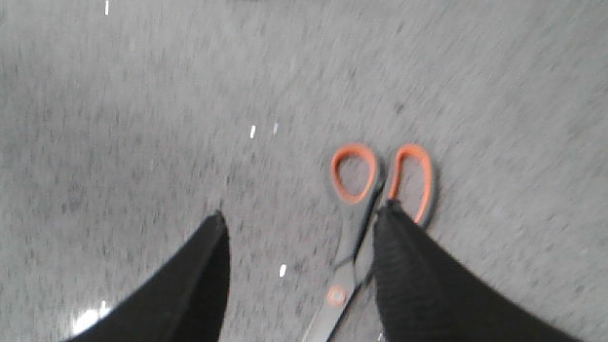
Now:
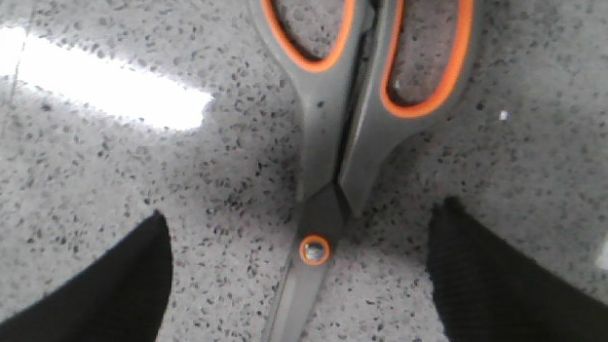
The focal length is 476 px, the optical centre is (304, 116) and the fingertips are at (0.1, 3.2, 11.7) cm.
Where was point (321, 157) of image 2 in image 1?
[347, 244]
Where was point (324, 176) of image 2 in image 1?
[347, 253]
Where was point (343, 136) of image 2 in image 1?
[361, 237]
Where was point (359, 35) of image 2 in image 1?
[374, 188]
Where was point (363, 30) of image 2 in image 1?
[377, 188]
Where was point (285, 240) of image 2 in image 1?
[322, 295]
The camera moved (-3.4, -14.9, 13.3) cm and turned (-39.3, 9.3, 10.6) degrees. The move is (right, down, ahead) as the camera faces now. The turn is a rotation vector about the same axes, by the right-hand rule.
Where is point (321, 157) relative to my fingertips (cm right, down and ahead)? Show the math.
In image 1: (347, 244)
Lens distortion: small
Corrected for the turn = (347, 244) rotated by (39.3, -9.3, -10.6) degrees = (258, -100)
Parallax in y = -100 - 157 = -257 px
Pixels from centre = -100 - 116 = -216 px
Depth = (focal length * move down - pixels from centre * move ahead) / parallax = (476 * (-14.9) - (-216) * 13.3) / (-257) = (-7092.4 - (-2872.8)) / (-257) = -4219.6 / (-257) = 16.4 cm
Right of the camera = (x - centre x) * depth / focal length = (321 - 304) * 16.4 / 476 = 0.6 cm
Down from the camera = (y - centre y) * depth / focal length = (157 - 116) * 16.4 / 476 = 1.4 cm
Offset = (right, down, depth) - fingertips = (0.6, 1.4, 16.4) - (0.1, 3.2, 11.7) = (0.5, -1.8, 4.7) cm
Would closing now pinch that exact spot? no
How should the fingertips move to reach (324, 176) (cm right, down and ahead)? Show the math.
In image 1: (347, 253)
Lens distortion: small
Corrected for the turn = (347, 253) rotated by (39.3, -9.3, -10.6) degrees = (260, -90)
Parallax in y = -90 - 176 = -266 px
Pixels from centre = -90 - 116 = -206 px
Depth = (focal length * move down - pixels from centre * move ahead) / parallax = (476 * (-14.9) - (-206) * 13.3) / (-266) = (-7092.4 - (-2739.8)) / (-266) = -4352.6 / (-266) = 16.4 cm
Right of the camera = (x - centre x) * depth / focal length = (324 - 304) * 16.4 / 476 = 0.7 cm
Down from the camera = (y - centre y) * depth / focal length = (176 - 116) * 16.4 / 476 = 2.1 cm
Offset = (right, down, depth) - fingertips = (0.7, 2.1, 16.4) - (0.1, 3.2, 11.7) = (0.6, -1.1, 4.7) cm
Would closing now pinch that exact spot? no
